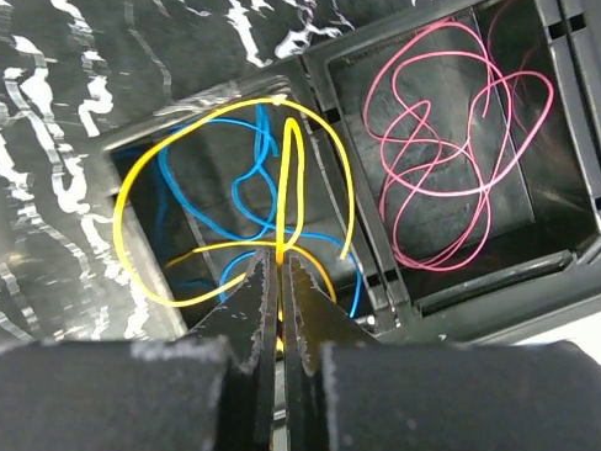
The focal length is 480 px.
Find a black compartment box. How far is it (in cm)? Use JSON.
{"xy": [553, 221], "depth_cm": 29.8}
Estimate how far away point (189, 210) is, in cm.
32.7
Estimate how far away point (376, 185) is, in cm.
32.2
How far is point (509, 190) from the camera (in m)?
0.320
